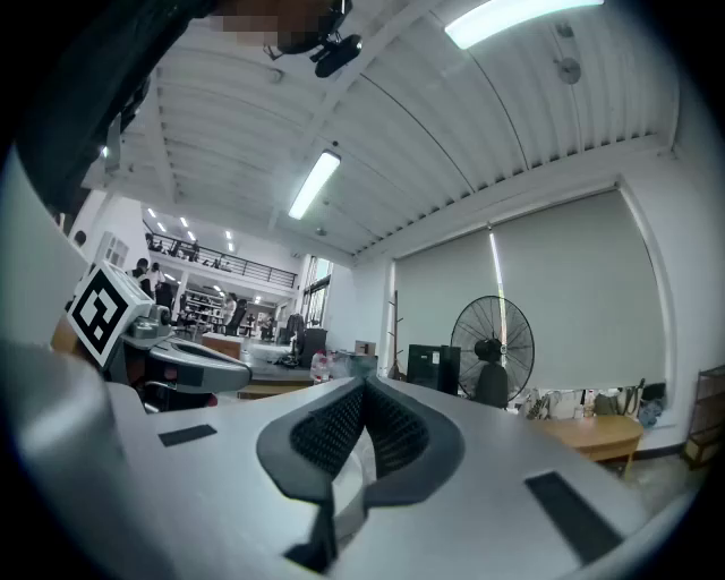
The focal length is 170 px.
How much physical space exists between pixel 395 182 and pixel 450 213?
885 millimetres

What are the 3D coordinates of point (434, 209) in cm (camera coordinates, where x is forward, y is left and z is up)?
(233.6, -99.5, 125.6)

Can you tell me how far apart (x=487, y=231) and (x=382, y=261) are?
1921mm

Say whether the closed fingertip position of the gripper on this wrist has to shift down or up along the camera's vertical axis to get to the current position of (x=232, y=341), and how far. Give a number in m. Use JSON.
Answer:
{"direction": "down", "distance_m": 0.697}

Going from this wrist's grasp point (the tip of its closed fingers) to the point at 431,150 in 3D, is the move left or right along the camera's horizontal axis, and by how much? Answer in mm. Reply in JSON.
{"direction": "right", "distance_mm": 676}

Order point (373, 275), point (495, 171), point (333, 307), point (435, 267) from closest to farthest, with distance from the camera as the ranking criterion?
point (495, 171) → point (435, 267) → point (373, 275) → point (333, 307)

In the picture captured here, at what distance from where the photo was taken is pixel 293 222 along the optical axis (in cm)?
294.2

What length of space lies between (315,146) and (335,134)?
11.11 inches

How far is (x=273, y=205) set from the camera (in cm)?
244.9

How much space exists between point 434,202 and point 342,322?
310.6 cm

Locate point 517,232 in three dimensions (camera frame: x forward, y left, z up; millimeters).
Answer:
(1626, -1804, 724)

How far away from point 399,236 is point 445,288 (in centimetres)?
125.4

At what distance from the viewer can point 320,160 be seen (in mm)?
1376

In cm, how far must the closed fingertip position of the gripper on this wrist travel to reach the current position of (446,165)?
231.7

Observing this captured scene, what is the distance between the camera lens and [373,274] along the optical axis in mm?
3474

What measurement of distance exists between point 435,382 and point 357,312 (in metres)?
2.400

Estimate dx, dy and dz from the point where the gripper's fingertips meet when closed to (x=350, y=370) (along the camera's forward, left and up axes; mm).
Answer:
(2292, 254, -1113)

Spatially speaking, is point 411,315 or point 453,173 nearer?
point 453,173

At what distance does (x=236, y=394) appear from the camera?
187.8 centimetres

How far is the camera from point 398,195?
2.173 m

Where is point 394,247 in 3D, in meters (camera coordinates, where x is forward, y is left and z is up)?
(2.983, -0.474, 0.802)

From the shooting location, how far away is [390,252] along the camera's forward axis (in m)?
3.188

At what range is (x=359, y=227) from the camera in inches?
117.17

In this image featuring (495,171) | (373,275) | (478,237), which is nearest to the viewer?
(495,171)

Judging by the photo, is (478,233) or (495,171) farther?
(478,233)

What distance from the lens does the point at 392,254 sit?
3176 millimetres

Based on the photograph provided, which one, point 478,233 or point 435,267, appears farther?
point 435,267
